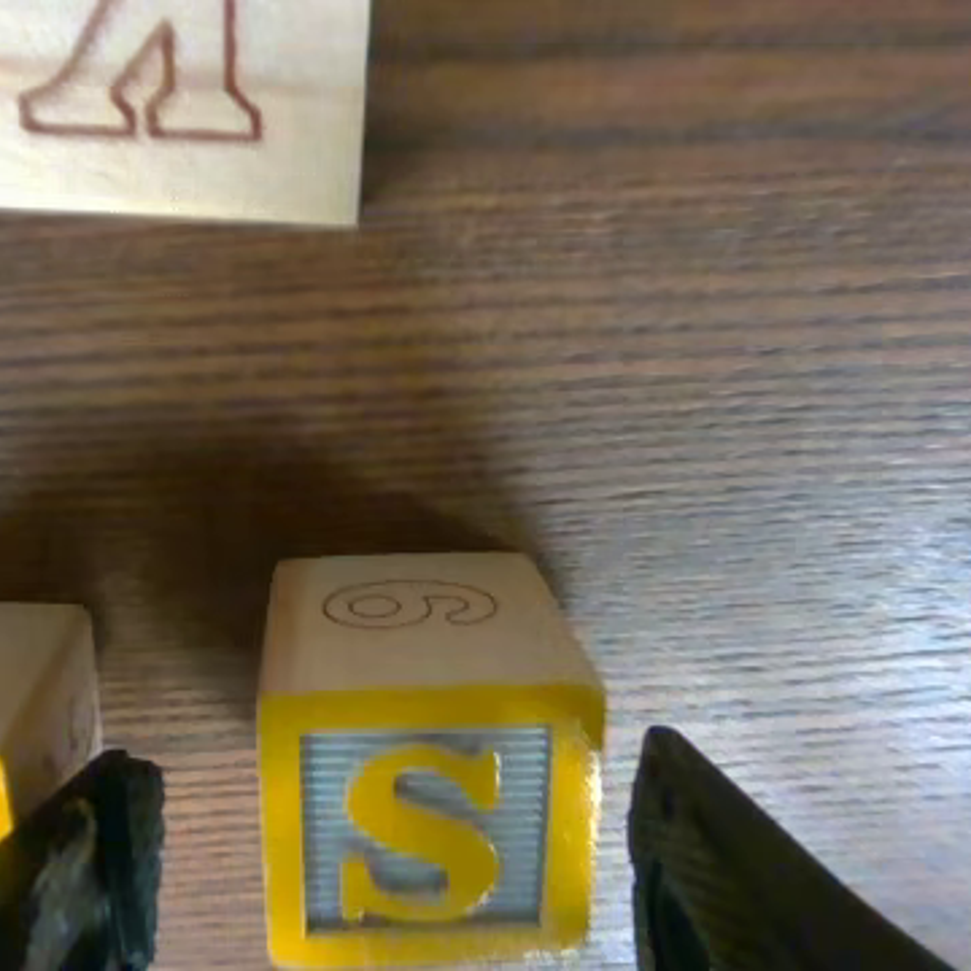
[request] I need to know whether the wooden block @ (122, 106) is less than 33 millimeters from the hand's fingertips.
[reply] no
